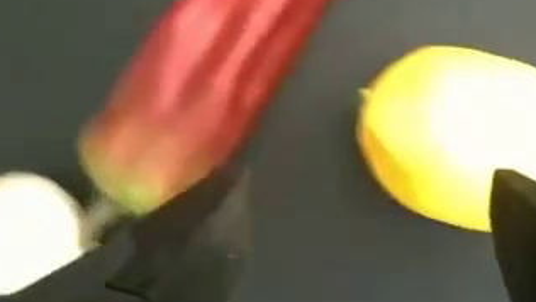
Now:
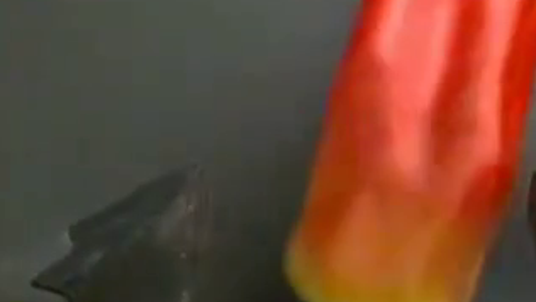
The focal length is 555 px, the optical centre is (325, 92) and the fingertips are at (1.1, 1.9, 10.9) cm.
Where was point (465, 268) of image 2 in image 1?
[187, 176]
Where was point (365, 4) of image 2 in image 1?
out of view
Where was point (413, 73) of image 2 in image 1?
[190, 45]
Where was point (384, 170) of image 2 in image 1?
[154, 95]
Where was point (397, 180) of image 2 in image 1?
[159, 104]
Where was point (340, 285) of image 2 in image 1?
[107, 160]
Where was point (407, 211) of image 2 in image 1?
[159, 123]
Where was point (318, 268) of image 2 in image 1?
[97, 147]
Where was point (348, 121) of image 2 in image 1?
[144, 61]
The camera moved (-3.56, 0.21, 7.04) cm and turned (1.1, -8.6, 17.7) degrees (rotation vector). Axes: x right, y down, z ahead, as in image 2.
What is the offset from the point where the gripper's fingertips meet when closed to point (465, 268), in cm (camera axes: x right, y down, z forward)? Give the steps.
In image 1: (187, 176)
Lens distortion: small
Corrected for the turn = (187, 176) rotated by (-1.1, 8.6, -17.7) degrees = (304, 210)
Parallax in x = 304 - 465 = -161 px
Pixels from centre = 304 - 325 = -21 px
Depth = (focal length * move right - pixels from centre * move ahead) / parallax = (555 * (-3.56) - (-21) * 7.04) / (-161) = (-1975.8 - (-147.84)) / (-161) = -1827.96 / (-161) = 11.4 cm
Right of the camera = (x - centre x) * depth / focal length = (465 - 325) * 11.4 / 555 = 2.9 cm
Down from the camera = (y - centre y) * depth / focal length = (268 - 92) * 11.4 / 555 = 3.6 cm
Offset = (right, down, depth) - fingertips = (2.9, 3.6, 11.4) - (1.1, 1.9, 10.9) = (1.8, 1.7, 0.5) cm
Would closing now pinch that exact spot? no
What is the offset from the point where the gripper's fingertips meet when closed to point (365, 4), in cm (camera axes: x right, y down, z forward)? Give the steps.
In image 1: out of view, so can't triangulate
Depth by eye ≈ 11.6 cm
Right of the camera = (x - centre x) * depth / focal length = (365 - 325) * 11.6 / 555 = 0.8 cm
Down from the camera = (y - centre y) * depth / focal length = (4 - 92) * 11.6 / 555 = -1.8 cm
Offset = (right, down, depth) - fingertips = (0.8, -1.8, 11.6) - (1.1, 1.9, 10.9) = (-0.3, -3.7, 0.7) cm
Would closing now pinch that exact spot? no
